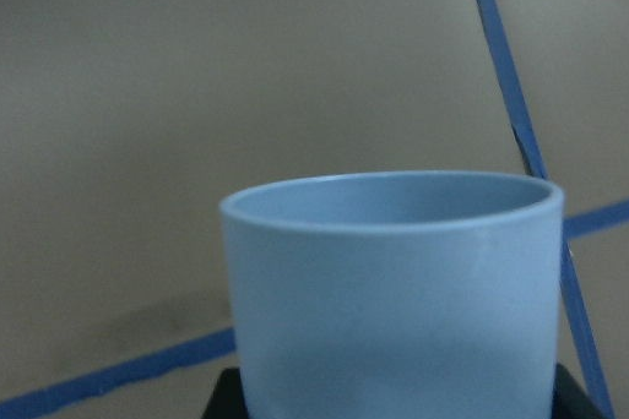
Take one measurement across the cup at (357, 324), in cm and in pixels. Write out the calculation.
Real size ≈ 8.1 cm
Edge pixels: (234, 324), (558, 324)
Apparent size = 558 - 234 = 324 px
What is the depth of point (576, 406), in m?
0.126
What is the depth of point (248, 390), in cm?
13.6
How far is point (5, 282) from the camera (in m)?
0.211
